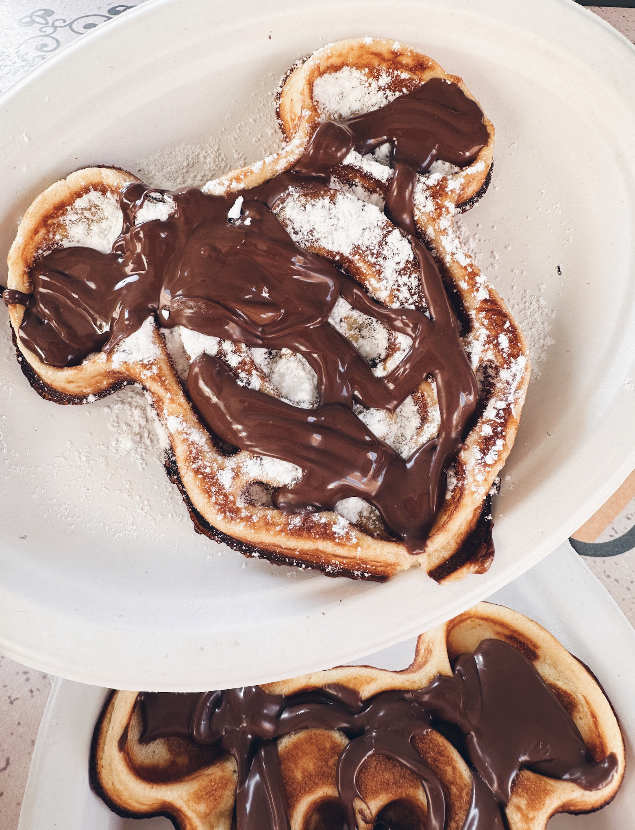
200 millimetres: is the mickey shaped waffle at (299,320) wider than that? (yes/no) No
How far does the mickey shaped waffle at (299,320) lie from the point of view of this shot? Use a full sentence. Along the camera's viewing axis, the mickey shaped waffle at (299,320) is 222 millimetres out.
